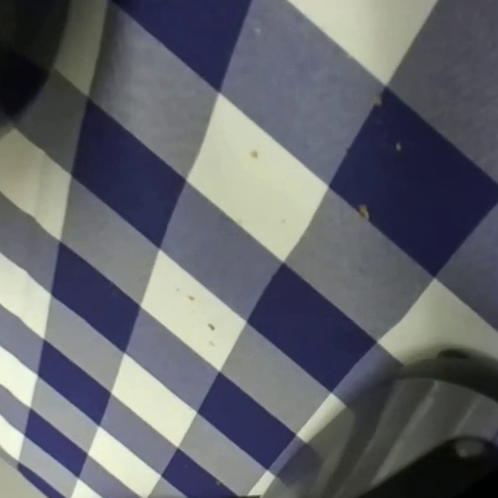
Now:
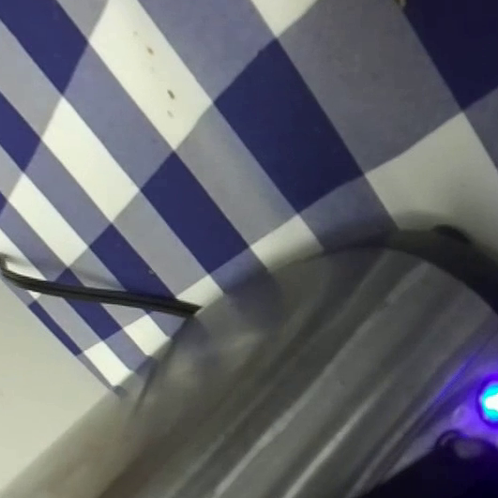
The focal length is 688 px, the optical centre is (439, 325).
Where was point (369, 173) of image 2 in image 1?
[380, 339]
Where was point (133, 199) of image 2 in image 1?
[193, 421]
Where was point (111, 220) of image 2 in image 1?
[177, 446]
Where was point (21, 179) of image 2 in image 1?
[97, 432]
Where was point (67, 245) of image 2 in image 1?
[142, 480]
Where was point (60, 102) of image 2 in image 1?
[123, 359]
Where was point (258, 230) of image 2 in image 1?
[300, 417]
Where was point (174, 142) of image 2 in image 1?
[219, 364]
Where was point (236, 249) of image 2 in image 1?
[286, 441]
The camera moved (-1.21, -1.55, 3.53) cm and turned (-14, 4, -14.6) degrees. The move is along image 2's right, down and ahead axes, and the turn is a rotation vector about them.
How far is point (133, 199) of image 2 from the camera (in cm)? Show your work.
Match in image 1: (193, 421)
Lens distortion: small
Without the rotation = (193, 421) rotated by (14, -4, 14.6) degrees = (140, 180)
Shift in y = 180 − 199 = -19 px
Pixels from centre = 180 − 325 = -145 px
Depth = (focal length × move down − pixels from centre × move ahead) / shift = (688 × (-1.55) − (-145) × 3.53) / (-19) = (-1066.4 − (-511.85)) / (-19) = -554.55 / (-19) = 29.2 cm
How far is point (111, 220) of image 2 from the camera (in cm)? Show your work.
Match in image 1: (177, 446)
Lens distortion: small
Without the rotation = (177, 446) rotated by (14, -4, 14.6) degrees = (120, 201)
Shift in y = 201 − 220 = -19 px
Pixels from centre = 201 − 325 = -124 px
Depth = (focal length × move down − pixels from centre × move ahead) / shift = (688 × (-1.55) − (-124) × 3.53) / (-19) = (-1066.4 − (-437.72)) / (-19) = -628.68 / (-19) = 33.1 cm
